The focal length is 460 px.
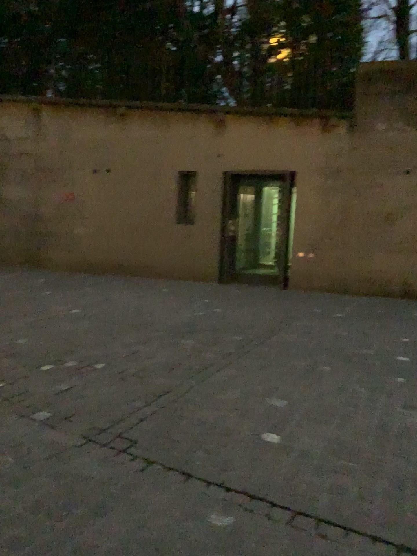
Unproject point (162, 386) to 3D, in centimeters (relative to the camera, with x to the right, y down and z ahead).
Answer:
(-32, 82, 330)

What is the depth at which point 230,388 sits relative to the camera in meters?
3.28

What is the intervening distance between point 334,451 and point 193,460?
76 cm

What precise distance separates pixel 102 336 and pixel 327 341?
2169 millimetres

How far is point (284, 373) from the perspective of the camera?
3.59 m

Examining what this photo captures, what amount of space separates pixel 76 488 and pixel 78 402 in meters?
0.98

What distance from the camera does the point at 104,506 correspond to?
1.93 meters

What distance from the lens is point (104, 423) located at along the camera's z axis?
2697mm

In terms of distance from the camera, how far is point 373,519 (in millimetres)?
1961

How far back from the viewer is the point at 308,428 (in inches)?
107

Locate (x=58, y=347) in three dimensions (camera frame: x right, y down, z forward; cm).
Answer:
(-131, 67, 409)

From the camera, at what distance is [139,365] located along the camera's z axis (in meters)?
3.72

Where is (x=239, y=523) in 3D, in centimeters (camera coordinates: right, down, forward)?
(13, 102, 188)

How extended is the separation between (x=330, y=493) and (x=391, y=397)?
131 cm

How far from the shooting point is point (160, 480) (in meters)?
2.16

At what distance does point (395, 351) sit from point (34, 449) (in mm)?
3160

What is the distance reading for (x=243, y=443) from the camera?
254 centimetres
